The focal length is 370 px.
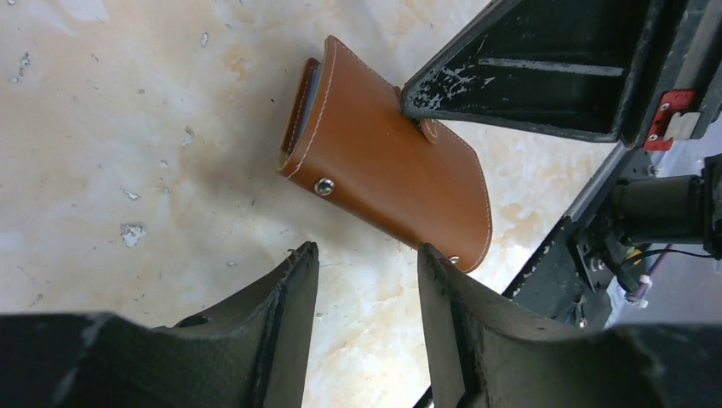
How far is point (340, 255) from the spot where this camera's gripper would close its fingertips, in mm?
43

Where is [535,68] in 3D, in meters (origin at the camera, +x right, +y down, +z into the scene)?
(0.059, -0.048, 0.128)

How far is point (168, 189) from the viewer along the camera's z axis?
14.5 cm

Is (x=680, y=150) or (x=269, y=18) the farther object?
(x=680, y=150)

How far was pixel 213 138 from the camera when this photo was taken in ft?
0.511

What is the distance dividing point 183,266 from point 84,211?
0.039 m

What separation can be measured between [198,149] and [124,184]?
30 mm

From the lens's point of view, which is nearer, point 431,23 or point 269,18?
point 269,18

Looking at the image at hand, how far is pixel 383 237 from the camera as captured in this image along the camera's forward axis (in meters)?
0.206

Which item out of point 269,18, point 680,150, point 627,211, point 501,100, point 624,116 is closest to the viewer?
point 624,116

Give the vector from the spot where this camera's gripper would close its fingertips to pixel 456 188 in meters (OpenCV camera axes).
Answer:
(0.040, -0.026, 0.013)

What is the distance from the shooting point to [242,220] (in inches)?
6.35

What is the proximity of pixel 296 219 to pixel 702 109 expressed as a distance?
0.153m

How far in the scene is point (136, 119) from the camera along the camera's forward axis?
0.140m

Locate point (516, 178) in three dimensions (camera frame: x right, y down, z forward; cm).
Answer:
(11.5, -1.9, 28.2)

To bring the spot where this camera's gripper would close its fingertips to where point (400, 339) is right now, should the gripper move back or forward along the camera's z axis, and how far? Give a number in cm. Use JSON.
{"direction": "forward", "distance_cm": 6.1}

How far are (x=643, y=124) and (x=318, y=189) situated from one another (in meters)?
0.106

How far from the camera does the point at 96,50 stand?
0.133 m

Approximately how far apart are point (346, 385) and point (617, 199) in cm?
31.5

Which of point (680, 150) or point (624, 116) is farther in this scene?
point (680, 150)

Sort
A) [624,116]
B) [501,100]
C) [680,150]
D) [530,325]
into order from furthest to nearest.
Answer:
[680,150], [501,100], [624,116], [530,325]

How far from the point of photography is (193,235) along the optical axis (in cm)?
15.0

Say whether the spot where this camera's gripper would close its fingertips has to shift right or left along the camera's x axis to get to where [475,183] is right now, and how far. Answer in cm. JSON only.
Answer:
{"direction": "right", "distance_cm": 5.1}

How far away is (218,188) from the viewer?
15.6 centimetres

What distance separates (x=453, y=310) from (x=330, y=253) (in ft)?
0.350

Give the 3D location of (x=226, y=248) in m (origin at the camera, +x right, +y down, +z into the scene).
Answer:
(-0.060, 0.019, 0.157)

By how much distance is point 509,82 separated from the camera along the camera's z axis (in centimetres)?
13.6
